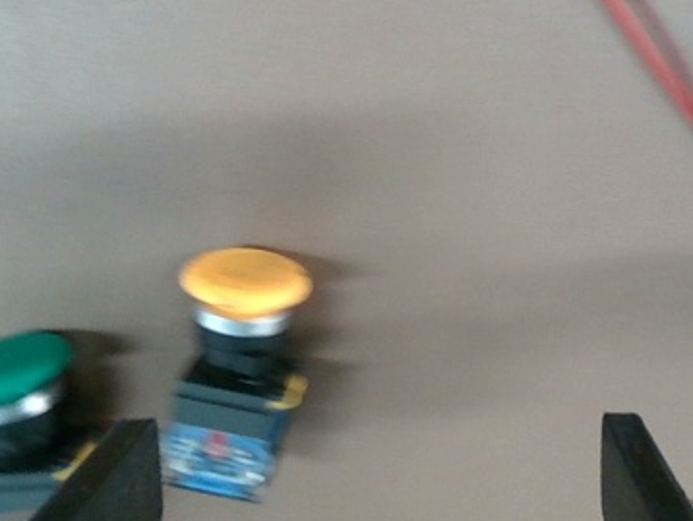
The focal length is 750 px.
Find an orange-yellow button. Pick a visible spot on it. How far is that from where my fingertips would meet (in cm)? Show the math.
Where the fingertips would meet: pixel (384, 433), depth ≈ 16.4 cm
Orange-yellow button: pixel (235, 281), depth ≈ 23.8 cm
Forward = object depth − fingertip depth = 23.8 − 16.4 = 7.4 cm
Right of the fingertips ≈ -5.2 cm
Down from the fingertips ≈ -2.0 cm
Distance = √(forward² + right² + down²) = √(7.4² + (-5.2)² + (-2.0)²) = 9.3 cm
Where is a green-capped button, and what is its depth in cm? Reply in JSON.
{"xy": [14, 365], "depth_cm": 25.1}
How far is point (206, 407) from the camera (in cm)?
24.2
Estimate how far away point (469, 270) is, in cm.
26.0
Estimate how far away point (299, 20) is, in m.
0.249
